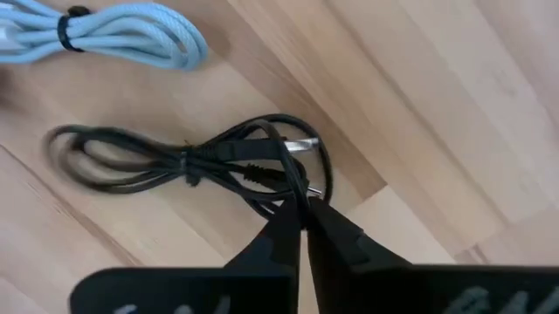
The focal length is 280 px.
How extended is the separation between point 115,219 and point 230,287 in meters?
0.151

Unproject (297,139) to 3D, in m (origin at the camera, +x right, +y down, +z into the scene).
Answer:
(0.009, -0.008, 0.125)

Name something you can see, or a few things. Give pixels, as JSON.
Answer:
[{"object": "small black cable", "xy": [175, 161]}]

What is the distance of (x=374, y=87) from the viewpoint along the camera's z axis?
11.5 cm

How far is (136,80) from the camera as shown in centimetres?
12.8

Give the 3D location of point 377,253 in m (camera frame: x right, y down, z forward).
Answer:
(0.023, 0.021, 0.064)

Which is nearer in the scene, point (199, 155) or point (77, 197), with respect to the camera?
point (199, 155)

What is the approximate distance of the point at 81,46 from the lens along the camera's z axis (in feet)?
0.376

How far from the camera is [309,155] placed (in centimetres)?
12.8

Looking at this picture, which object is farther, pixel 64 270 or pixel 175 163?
pixel 64 270

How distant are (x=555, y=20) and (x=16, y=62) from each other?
0.216 metres

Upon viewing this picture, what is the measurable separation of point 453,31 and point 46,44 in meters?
0.163

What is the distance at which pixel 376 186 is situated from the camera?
0.129 meters

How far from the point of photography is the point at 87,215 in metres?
0.161

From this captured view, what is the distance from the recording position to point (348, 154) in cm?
12.6

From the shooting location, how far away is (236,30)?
0.377ft

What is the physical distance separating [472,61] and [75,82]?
0.172 m
